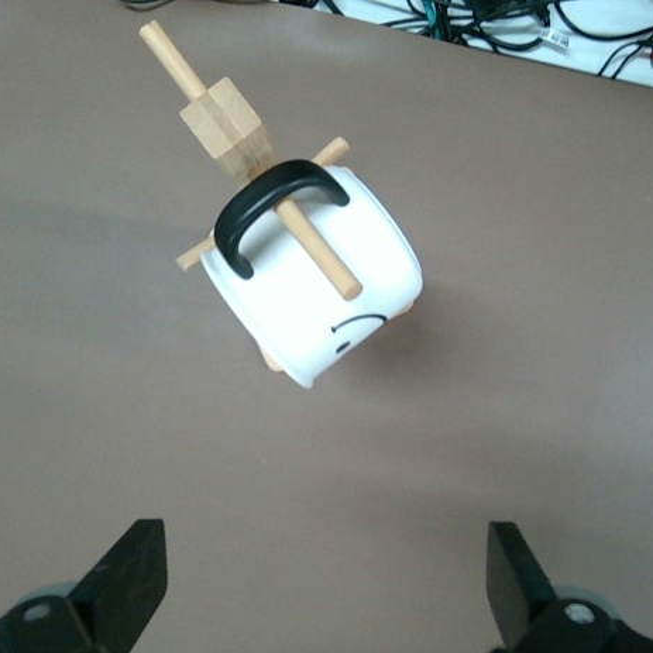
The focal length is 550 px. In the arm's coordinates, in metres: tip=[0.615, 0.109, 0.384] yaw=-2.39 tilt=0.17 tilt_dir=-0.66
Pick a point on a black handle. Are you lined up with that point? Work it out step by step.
Black handle: at (292, 175)
Spot straight below the gripper: (363, 435)
Gap right in the picture ≈ -0.019 m
Gap up in the picture ≈ 0.139 m
Picture right, in the arm's axes = (cos(yaw), sin(yaw)) = (cos(-2.39), sin(-2.39)) = (-0.731, -0.683)
Picture up, in the arm's axes = (-sin(yaw), cos(yaw)) = (0.683, -0.731)
Move = gap right · picture right + gap up · picture up = -0.019 · (-0.731, -0.683) + 0.139 · (0.683, -0.731) = (0.109, -0.089) m
Goal = tip + move = (0.615, 0.109) + (0.109, -0.089) = (0.724, 0.020) m
Length of the move = √(0.109² + (-0.089)²) = 0.141 m
Lined up (within 0.02 m)? 0.141 ≥ 0.02, so no
